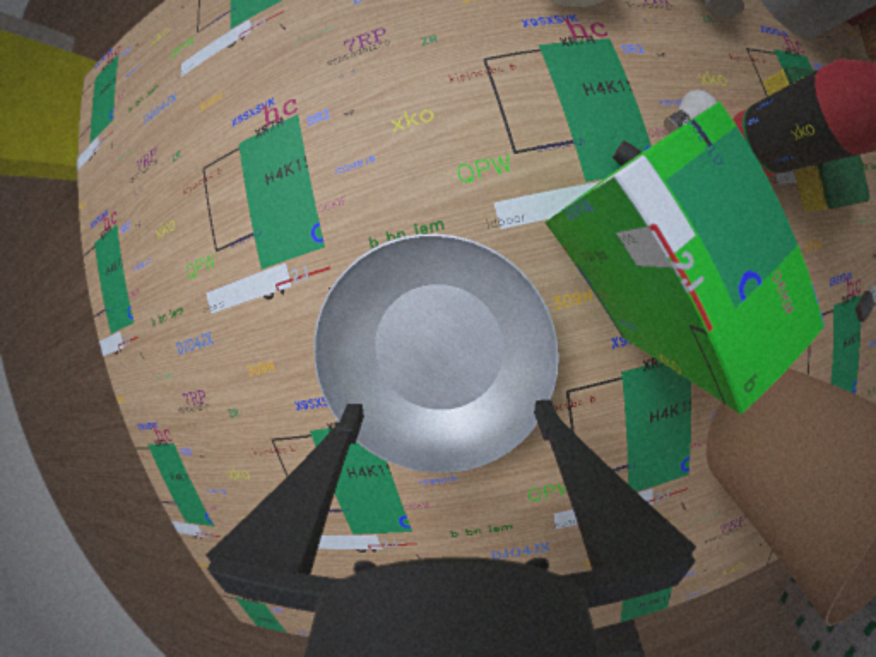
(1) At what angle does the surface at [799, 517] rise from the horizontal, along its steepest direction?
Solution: Approx. 89 deg
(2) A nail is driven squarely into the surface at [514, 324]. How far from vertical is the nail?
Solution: Approx. 29 deg
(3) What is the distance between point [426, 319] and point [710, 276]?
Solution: Approx. 15.9 cm
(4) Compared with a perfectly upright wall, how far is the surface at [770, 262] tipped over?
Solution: Approx. 90 deg
